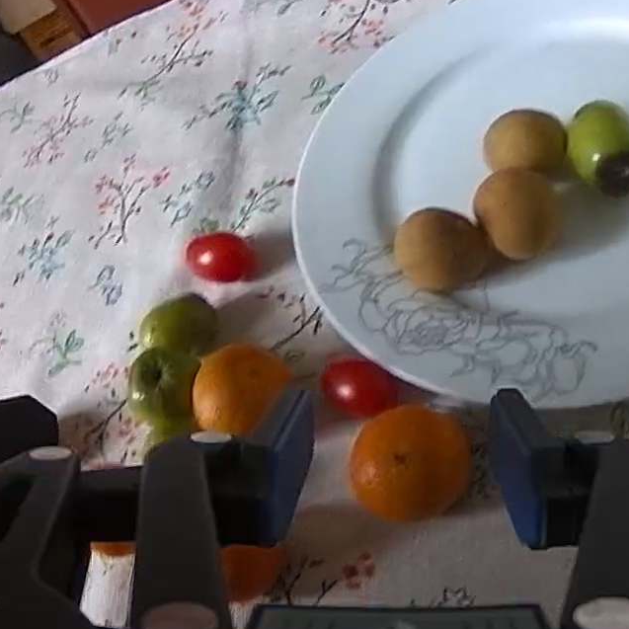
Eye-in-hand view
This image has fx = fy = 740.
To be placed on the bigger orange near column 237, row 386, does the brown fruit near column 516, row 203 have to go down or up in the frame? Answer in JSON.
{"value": "down"}
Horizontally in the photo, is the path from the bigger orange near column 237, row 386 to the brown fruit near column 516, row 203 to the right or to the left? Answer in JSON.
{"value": "right"}
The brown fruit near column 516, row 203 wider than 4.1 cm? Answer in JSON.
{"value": false}
